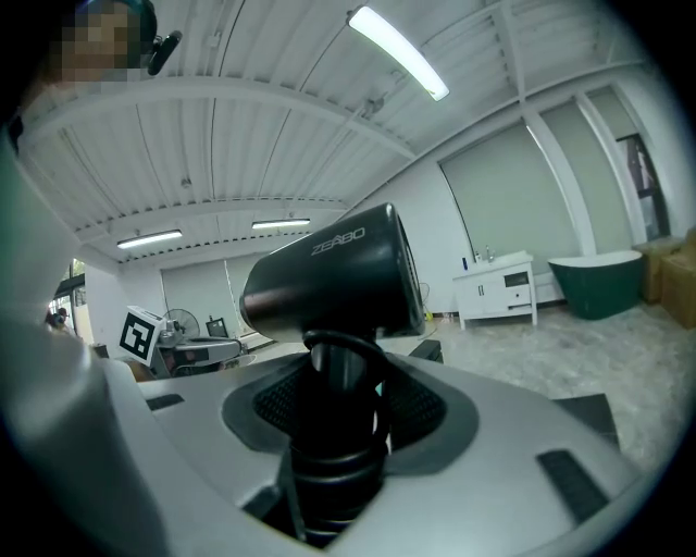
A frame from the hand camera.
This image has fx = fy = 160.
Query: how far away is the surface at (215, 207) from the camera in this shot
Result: ~2.01 meters.
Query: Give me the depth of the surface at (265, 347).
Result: ~3.68 meters.
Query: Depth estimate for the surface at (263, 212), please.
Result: ~2.99 meters.
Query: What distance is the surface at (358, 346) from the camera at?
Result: ~0.08 meters.
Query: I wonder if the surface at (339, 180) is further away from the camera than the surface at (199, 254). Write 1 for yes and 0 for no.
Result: 0
